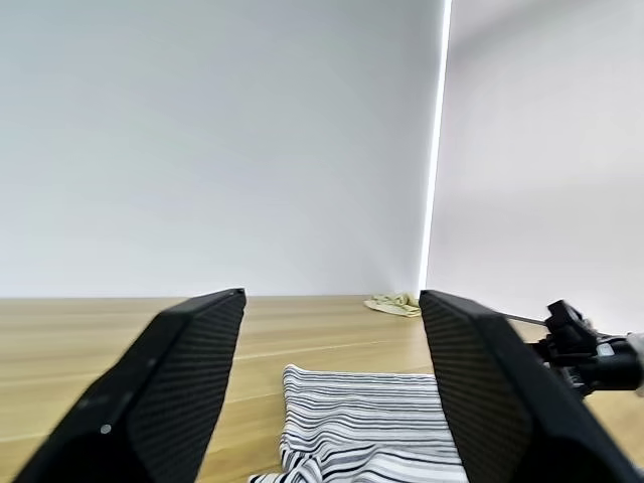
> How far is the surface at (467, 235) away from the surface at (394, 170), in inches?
roughly 13.2 in
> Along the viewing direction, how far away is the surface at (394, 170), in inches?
roughly 41.1 in
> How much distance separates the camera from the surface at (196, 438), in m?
roughly 0.071 m
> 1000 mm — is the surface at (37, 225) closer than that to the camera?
yes
